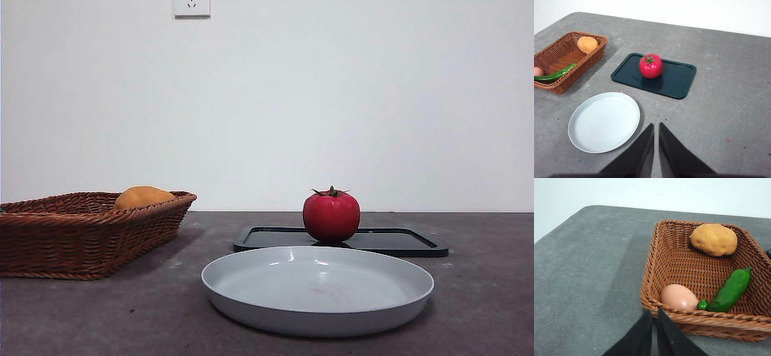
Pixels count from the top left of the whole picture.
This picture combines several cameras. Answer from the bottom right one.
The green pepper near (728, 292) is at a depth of 26.7 cm.
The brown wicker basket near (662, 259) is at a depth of 33.5 cm.
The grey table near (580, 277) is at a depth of 34.3 cm.
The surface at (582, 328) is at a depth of 25.0 cm.
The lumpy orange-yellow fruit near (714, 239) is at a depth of 37.1 cm.
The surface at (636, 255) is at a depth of 41.8 cm.
